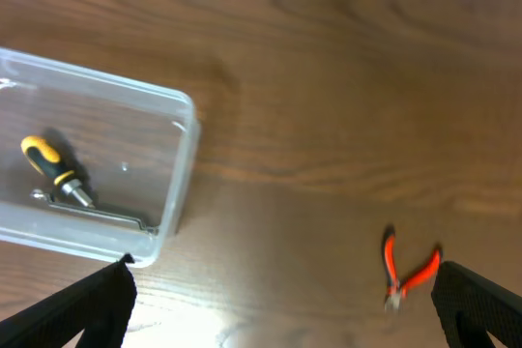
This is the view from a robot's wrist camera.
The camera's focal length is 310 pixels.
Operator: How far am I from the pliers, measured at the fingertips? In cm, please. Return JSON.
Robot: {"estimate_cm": 38.1}
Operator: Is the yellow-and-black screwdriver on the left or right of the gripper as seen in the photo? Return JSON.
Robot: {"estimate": "left"}
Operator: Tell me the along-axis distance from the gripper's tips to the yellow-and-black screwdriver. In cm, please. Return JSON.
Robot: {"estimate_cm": 27.4}
